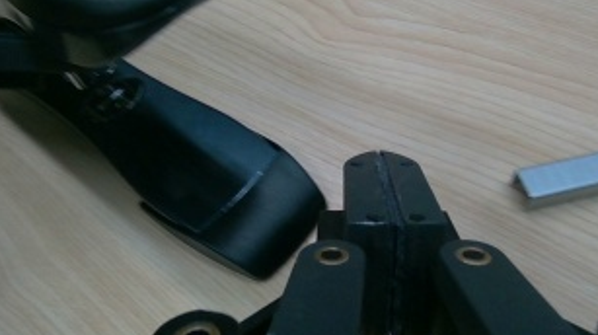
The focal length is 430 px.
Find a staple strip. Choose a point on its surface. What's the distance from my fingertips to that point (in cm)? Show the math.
Where the fingertips would meet: pixel (375, 183), depth ≈ 11.2 cm
Staple strip: pixel (571, 178), depth ≈ 15.0 cm
Ahead = object depth − fingertip depth = 15.0 − 11.2 = 3.8 cm
Right of the fingertips ≈ 7.3 cm
Down from the fingertips ≈ 0.0 cm
Total distance = √(ahead² + right² + down²) = √(3.8² + 7.3² + 0.0²) = 8.2 cm
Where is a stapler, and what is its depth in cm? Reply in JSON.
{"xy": [193, 182], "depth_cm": 15.9}
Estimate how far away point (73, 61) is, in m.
0.097
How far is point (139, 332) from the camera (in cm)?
14.2
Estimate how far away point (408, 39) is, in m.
0.217
